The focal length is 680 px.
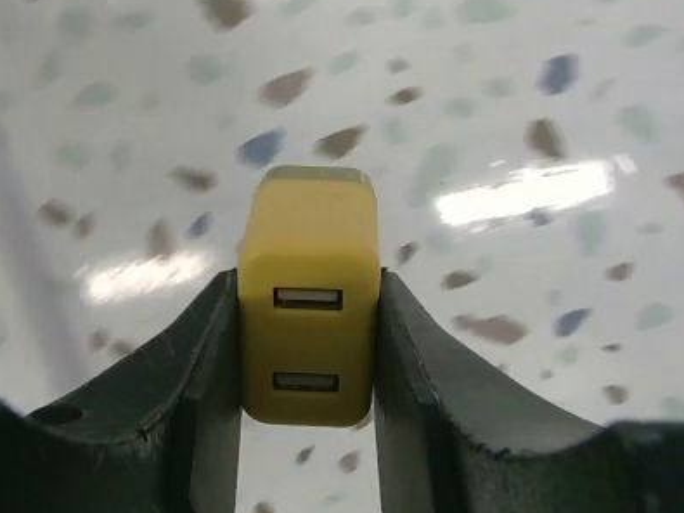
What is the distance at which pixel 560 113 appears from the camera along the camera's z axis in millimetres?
270

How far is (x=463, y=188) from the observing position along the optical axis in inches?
10.98

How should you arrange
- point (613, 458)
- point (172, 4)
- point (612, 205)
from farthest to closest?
1. point (612, 205)
2. point (172, 4)
3. point (613, 458)

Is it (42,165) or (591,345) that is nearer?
(42,165)

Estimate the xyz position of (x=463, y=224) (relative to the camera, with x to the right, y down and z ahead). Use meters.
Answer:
(0.050, -0.014, 0.283)

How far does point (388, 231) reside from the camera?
28.4 cm

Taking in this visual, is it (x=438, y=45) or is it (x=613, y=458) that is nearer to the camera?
(x=613, y=458)

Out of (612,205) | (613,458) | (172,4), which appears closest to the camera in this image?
(613,458)

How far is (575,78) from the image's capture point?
0.873 ft

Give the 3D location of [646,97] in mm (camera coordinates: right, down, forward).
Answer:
(120, -63, 268)

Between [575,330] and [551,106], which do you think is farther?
[575,330]

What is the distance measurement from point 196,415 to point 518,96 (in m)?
0.23

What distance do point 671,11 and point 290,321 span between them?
22.1 cm

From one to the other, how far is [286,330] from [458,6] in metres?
0.19

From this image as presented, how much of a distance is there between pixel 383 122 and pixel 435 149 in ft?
0.08

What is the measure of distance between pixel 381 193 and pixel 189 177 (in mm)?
79

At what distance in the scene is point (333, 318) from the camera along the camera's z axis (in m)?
0.12

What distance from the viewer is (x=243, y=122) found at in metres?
0.27

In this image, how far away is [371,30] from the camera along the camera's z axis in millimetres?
261

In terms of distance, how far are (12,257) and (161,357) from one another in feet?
0.74

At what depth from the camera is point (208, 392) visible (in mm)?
85

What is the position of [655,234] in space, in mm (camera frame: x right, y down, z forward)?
(129, -9, 285)

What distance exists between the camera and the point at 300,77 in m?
0.27
